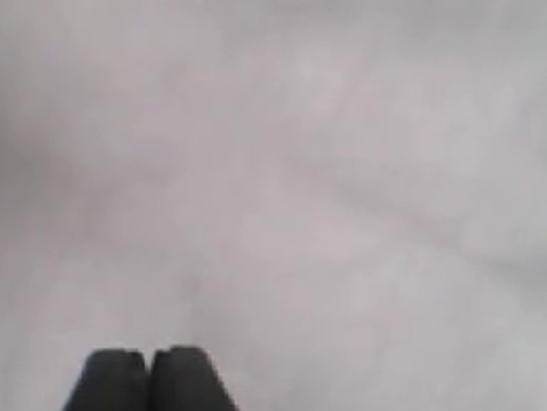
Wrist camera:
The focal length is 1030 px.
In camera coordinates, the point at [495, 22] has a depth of 140 millimeters.
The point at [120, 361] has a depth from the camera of 112 millimeters.
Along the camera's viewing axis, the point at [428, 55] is 141 millimeters out.
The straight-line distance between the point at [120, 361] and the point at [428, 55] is 60 millimeters.
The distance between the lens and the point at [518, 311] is 149 millimeters.
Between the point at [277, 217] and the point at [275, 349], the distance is 19 millimeters.
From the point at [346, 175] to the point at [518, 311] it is 30 millimeters.
